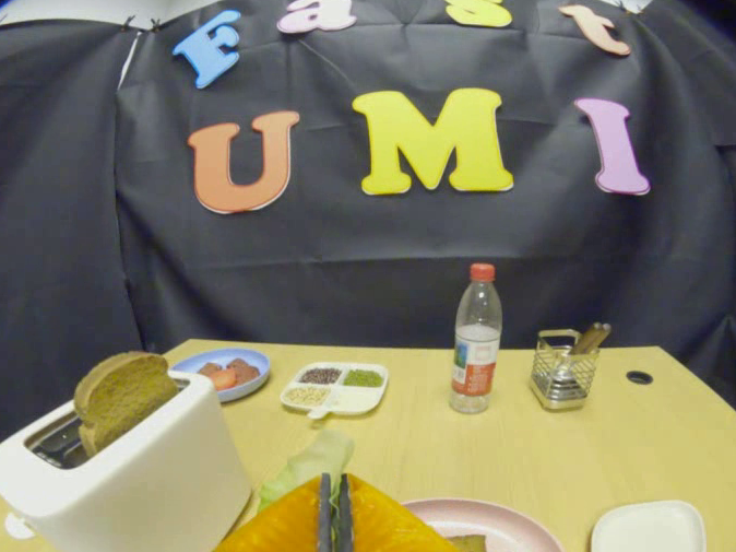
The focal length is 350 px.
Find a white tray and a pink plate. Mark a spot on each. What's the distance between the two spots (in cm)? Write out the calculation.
White tray: pixel (352, 399), depth ≈ 52.1 cm
Pink plate: pixel (521, 541), depth ≈ 22.0 cm
Gap in the image plane ≈ 17.0 cm
Depth gap = 52.1 - 22.0 = 30.1 cm
Distance = sqrt(gap in the image plane^2 + depth gap^2) = sqrt(17.0^2 + 30.1^2) = 34.6 cm
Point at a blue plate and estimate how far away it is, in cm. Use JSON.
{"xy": [221, 355], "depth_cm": 68.1}
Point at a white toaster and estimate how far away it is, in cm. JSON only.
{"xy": [143, 505], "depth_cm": 16.8}
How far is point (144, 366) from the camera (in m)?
0.230
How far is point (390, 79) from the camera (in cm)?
66.2
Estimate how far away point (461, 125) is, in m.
0.673
